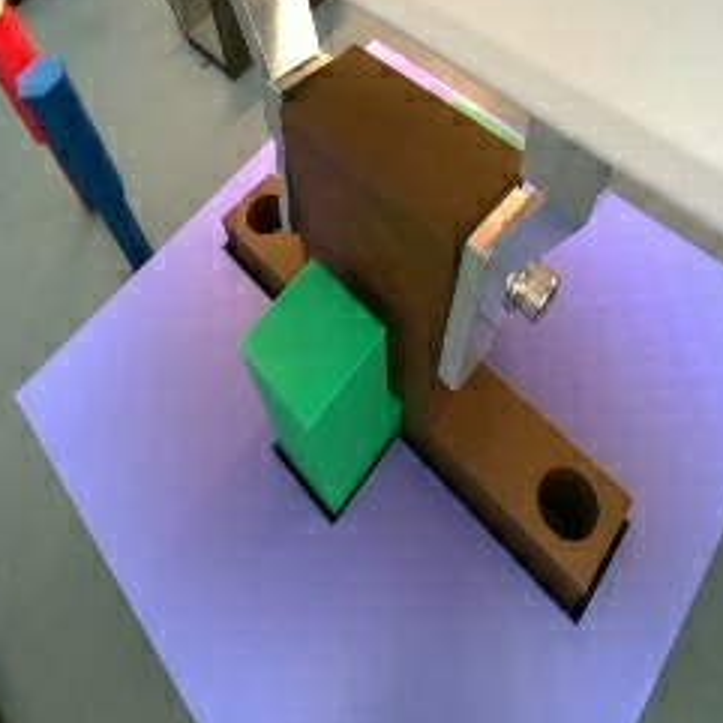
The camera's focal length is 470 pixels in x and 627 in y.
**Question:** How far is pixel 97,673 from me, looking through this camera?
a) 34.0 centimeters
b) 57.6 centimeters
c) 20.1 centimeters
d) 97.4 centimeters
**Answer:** c

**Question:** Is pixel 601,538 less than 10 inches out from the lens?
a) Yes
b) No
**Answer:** a

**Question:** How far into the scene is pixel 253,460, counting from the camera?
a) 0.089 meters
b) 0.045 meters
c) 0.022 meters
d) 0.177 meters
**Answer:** d

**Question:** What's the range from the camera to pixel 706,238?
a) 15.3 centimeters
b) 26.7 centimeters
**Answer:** b

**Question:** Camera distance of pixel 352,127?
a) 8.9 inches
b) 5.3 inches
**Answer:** b

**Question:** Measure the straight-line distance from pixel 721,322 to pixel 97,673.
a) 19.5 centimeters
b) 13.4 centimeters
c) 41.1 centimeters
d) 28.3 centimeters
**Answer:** d

